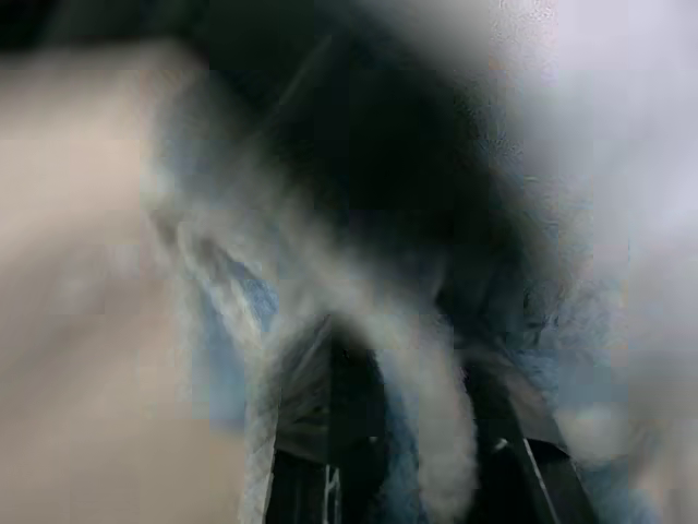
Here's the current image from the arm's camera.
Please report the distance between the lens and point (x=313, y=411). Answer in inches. ~2.4 in
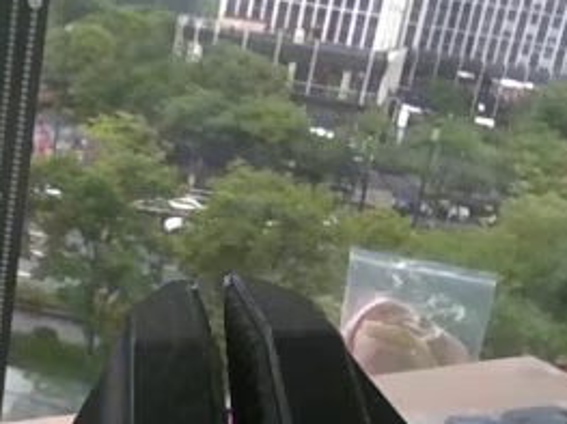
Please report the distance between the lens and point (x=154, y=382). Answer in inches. ~2.8 in
